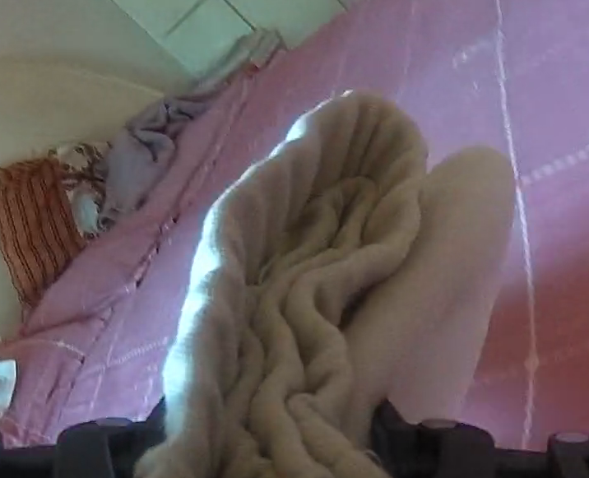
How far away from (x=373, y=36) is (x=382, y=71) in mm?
184

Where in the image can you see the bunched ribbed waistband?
(316, 269)

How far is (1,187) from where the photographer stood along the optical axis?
1240mm

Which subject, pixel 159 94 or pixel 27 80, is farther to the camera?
pixel 159 94

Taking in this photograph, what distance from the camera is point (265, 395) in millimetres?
112

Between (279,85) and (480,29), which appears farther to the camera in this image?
(279,85)

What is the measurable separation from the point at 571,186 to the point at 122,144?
1.160m

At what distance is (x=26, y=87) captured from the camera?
1.471 m

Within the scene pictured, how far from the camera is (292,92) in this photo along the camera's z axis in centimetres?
110.9

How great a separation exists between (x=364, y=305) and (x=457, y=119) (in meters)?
0.478

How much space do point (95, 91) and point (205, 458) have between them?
1697mm

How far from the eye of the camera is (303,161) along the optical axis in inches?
5.53

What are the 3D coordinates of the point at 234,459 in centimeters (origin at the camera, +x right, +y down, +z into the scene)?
(-1.1, 3.9, 10.4)

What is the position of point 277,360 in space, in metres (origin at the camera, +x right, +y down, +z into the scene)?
(-0.003, 0.024, 0.118)

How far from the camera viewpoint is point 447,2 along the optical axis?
84.5cm

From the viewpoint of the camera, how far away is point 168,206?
113.8 cm

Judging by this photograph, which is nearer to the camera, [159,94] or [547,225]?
[547,225]

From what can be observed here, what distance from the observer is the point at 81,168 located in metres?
1.357
